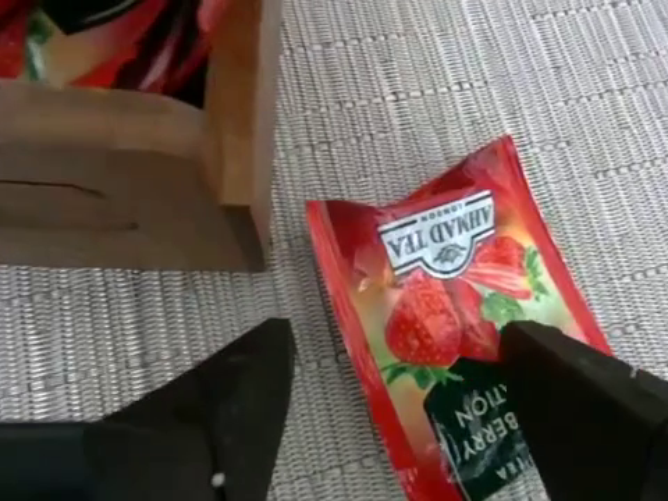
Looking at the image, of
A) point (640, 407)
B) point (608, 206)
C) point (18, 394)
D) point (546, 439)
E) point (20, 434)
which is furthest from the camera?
point (608, 206)

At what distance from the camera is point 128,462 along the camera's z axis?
1.66 inches

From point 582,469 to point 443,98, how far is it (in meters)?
0.12

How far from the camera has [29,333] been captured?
0.13m

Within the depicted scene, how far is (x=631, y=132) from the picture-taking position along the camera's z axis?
0.518ft

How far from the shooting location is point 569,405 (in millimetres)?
76

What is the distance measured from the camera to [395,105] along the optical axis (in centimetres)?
15.5

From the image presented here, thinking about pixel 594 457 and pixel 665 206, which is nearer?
pixel 594 457

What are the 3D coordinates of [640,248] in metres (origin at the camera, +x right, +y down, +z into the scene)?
(0.105, -0.001, 0.149)

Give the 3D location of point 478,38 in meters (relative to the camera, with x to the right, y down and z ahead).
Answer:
(0.053, -0.077, 0.162)

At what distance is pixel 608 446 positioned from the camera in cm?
6.6

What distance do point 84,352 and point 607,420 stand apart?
0.436 feet

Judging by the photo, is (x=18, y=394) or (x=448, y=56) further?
(x=448, y=56)

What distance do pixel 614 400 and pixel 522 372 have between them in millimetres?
28

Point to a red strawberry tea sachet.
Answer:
(471, 320)

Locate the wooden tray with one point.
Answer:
[233,139]

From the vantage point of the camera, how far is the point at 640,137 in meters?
0.16

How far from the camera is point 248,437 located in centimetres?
7.4

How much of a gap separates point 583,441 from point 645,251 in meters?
0.11
